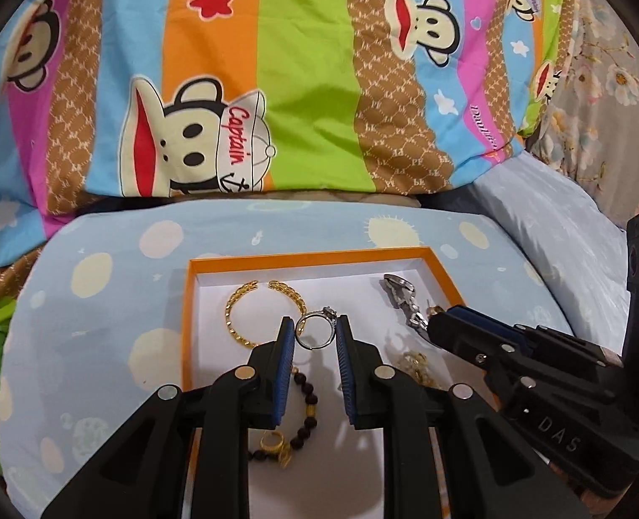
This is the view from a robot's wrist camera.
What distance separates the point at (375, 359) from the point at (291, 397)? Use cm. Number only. 8.8
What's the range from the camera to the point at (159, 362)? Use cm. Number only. 14.2
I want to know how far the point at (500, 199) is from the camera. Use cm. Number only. 33.7
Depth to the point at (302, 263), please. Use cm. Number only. 20.0
